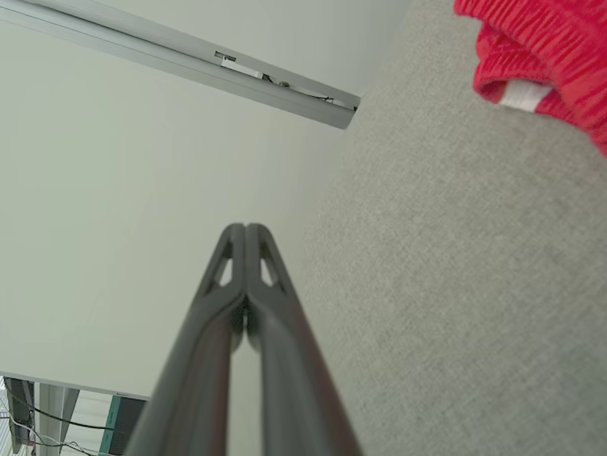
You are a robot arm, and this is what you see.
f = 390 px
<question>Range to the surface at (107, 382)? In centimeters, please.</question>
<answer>106.1 cm</answer>
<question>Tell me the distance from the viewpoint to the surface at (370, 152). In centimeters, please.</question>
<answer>31.8 cm</answer>
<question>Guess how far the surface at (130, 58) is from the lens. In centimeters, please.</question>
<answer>56.6 cm</answer>
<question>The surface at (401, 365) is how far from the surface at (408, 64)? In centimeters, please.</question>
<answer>21.4 cm</answer>
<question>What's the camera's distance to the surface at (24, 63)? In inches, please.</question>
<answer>21.1 in</answer>
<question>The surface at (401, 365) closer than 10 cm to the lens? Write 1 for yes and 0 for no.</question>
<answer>0</answer>
